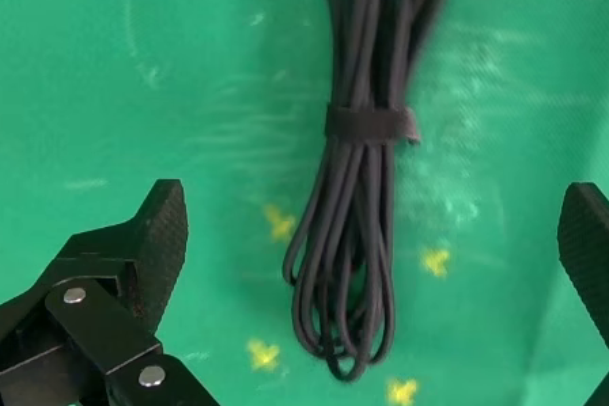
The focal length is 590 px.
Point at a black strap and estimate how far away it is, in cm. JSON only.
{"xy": [358, 125], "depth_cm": 21.5}
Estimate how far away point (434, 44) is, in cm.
23.0
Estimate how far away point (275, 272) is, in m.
0.257
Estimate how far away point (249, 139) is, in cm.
24.5
